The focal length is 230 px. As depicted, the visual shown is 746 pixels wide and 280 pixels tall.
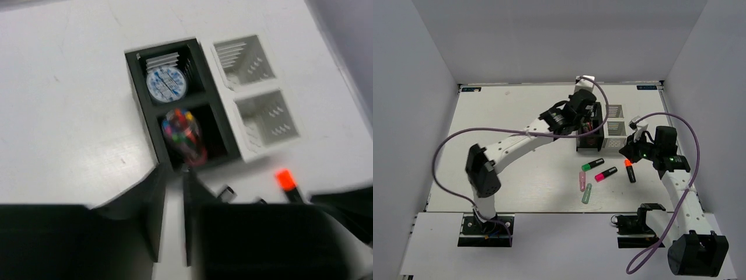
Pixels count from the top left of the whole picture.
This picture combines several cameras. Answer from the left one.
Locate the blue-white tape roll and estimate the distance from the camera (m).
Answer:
(167, 83), 0.349 m

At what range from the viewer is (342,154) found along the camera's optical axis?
46.9cm

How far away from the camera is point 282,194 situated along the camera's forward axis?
1.428ft

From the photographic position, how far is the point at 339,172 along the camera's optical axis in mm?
460

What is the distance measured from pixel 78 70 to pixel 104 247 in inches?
17.99

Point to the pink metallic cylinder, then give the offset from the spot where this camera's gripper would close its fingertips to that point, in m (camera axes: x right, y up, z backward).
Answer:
(185,136), offset (0.010, 0.024, -0.127)

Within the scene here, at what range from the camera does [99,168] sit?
403mm

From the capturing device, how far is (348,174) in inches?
18.17

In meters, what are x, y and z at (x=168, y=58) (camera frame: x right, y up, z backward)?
(-0.021, 0.125, -0.341)

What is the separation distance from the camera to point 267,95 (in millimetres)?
339

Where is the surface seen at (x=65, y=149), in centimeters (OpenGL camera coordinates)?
(-20.7, -1.2, -40.2)

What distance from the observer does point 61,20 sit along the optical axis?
452mm

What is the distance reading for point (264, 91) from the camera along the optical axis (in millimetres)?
327

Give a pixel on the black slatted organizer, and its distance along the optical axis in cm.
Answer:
(141, 99), 30.2 cm

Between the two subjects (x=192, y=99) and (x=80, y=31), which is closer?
(x=192, y=99)

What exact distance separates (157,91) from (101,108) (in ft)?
0.46

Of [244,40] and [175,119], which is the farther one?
[244,40]

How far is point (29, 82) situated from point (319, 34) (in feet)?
2.06

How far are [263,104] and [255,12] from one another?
0.27m
